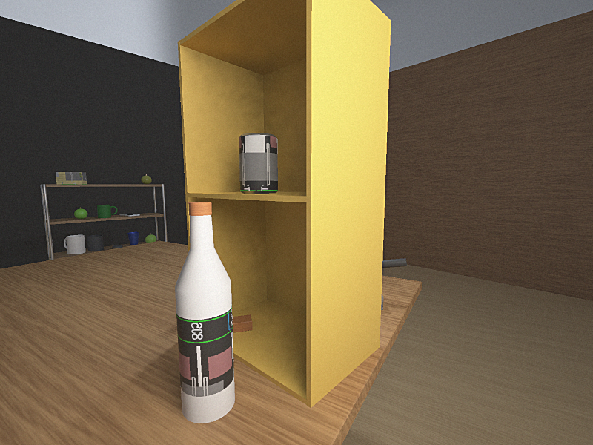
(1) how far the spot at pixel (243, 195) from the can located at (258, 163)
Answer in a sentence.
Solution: The direct distance between the spot at pixel (243, 195) and the can located at (258, 163) works out to 8 cm.
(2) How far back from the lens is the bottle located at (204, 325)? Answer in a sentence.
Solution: The scene depth at the bottle located at (204, 325) is 38 cm.
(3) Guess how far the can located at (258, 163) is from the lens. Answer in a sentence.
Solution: The z-distance from the camera to the can located at (258, 163) is 53 cm.
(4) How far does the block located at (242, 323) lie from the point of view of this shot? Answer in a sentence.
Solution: Seen from the camera, the block located at (242, 323) lies at a depth of 63 cm.
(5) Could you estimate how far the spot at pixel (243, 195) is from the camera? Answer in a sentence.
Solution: From the viewpoint of this photo, the spot at pixel (243, 195) is 48 cm away.
